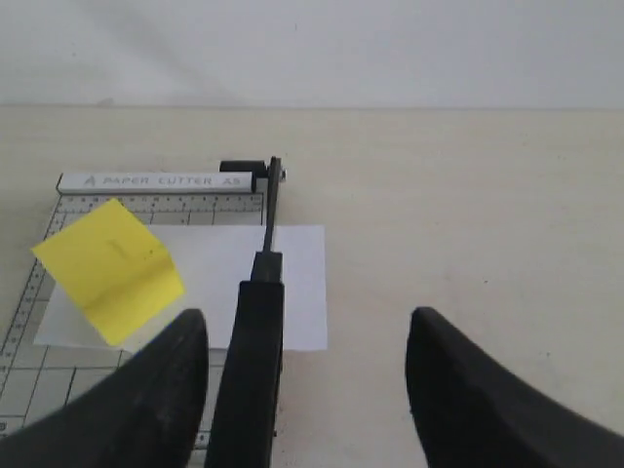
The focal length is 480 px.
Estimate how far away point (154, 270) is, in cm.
31.5
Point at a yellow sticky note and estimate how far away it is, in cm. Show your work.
Position in the image: (113, 269)
Opposite edges: (76, 221), (152, 317)
Span in the image = √((152 - 76)² + (317 - 221)²) = 122 px
True span ≈ 8.4 cm
Distance = focal length · true span / span in the image = 480 · 8.4 / 122 = 33.0 cm
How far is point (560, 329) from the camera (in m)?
0.39
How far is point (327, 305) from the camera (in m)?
0.40
